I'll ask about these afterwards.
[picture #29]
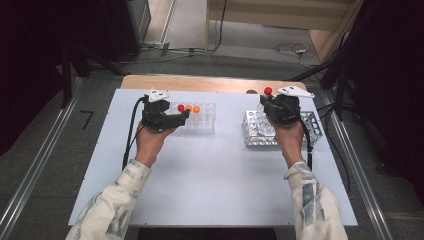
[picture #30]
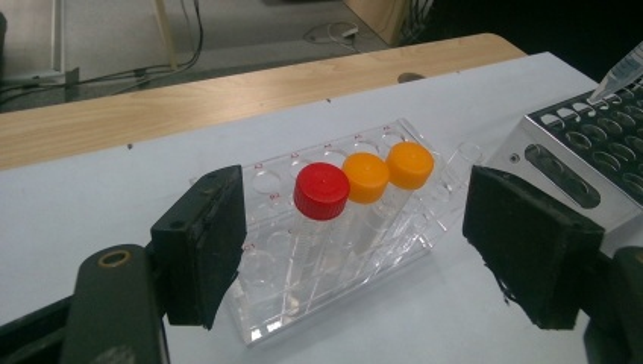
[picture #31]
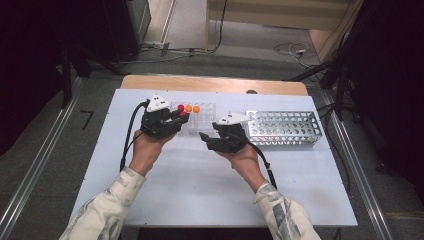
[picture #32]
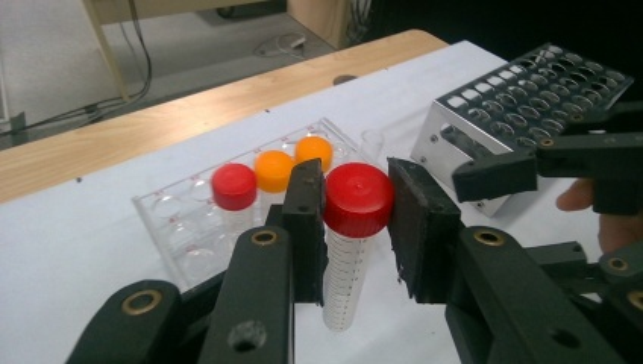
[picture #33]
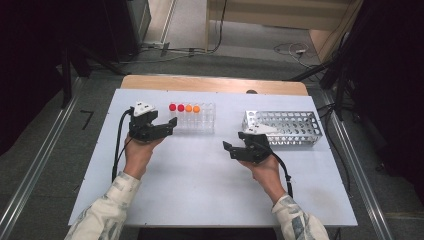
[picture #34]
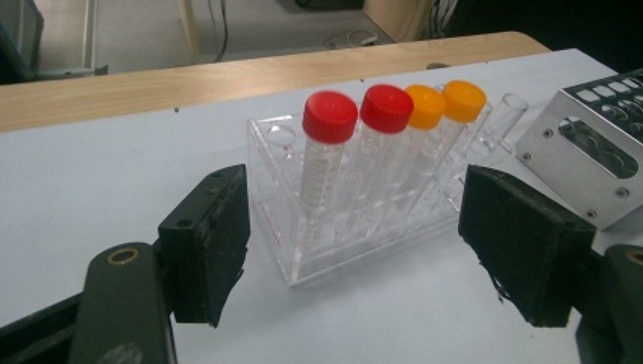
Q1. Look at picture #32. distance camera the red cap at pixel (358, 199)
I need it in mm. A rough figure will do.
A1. 102

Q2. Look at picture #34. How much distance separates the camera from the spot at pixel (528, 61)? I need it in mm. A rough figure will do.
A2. 468

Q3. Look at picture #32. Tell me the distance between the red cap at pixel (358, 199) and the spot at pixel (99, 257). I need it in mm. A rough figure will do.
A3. 243

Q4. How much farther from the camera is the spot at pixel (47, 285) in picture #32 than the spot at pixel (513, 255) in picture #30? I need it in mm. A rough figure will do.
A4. 155

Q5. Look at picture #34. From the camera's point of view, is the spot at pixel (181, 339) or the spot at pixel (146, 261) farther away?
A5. spot at pixel (181, 339)

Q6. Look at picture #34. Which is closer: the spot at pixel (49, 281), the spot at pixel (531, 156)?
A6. spot at pixel (49, 281)

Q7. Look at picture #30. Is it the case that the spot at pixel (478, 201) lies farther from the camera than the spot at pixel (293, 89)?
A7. no

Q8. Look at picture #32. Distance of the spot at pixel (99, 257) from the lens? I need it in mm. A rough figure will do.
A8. 252

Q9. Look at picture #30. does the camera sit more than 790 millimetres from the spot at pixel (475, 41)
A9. no

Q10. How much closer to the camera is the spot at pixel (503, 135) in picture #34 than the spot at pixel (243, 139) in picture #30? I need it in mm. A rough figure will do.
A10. 107

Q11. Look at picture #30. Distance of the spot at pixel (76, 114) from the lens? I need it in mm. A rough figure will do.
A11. 329

